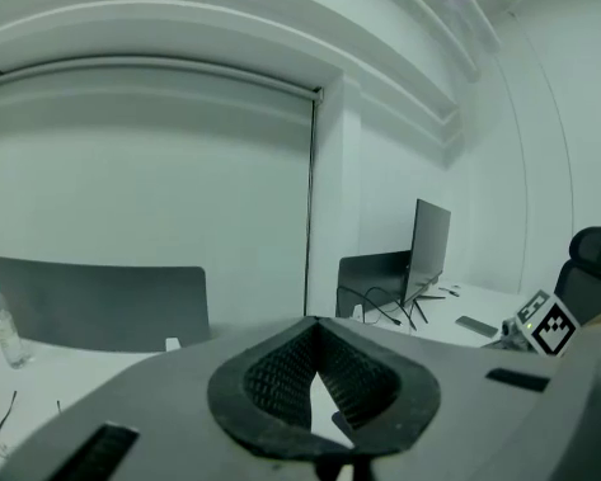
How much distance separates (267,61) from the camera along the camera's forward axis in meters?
0.609

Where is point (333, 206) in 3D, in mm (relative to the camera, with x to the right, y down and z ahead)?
(130, -136, 741)

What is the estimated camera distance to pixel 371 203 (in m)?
0.808

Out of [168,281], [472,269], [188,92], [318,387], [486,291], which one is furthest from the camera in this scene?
[472,269]

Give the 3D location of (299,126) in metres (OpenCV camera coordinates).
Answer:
(-0.013, -0.536, 0.808)

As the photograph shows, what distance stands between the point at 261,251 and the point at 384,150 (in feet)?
2.463

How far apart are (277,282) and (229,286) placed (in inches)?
8.28

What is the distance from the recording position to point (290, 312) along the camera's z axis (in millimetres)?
907

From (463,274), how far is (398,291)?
73.1 centimetres

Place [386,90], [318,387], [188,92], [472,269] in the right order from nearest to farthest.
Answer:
[318,387], [188,92], [386,90], [472,269]

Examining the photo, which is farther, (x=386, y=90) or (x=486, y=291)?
(x=486, y=291)

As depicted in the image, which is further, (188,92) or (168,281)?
(188,92)

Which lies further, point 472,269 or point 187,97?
point 472,269

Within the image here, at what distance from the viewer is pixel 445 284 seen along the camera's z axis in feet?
3.399

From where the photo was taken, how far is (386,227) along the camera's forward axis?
2.856 ft

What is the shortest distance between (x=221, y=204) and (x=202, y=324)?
1.444 ft

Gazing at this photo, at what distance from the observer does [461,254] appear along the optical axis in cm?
110.0

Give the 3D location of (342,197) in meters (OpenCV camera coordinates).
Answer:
(0.158, -0.163, 0.697)

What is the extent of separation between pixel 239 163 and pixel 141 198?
0.399m

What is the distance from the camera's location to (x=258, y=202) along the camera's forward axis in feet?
2.566

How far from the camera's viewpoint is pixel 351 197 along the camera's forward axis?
71.2 cm

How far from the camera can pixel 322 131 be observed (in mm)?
799

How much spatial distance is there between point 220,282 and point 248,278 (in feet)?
0.379
